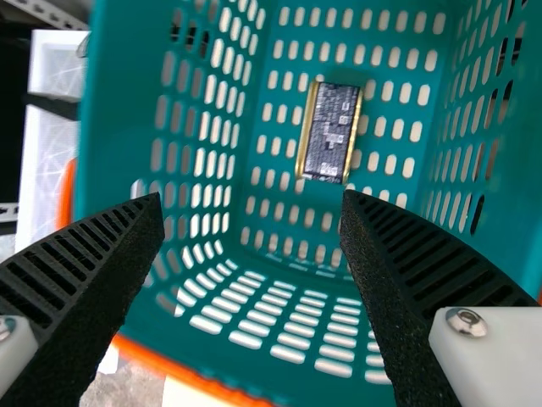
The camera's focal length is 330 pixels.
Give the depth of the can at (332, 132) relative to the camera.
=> 31.4 cm
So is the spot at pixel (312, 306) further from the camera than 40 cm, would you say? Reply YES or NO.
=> NO
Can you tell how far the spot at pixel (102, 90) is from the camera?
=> 20.2 cm
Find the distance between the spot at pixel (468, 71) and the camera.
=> 27.0 cm
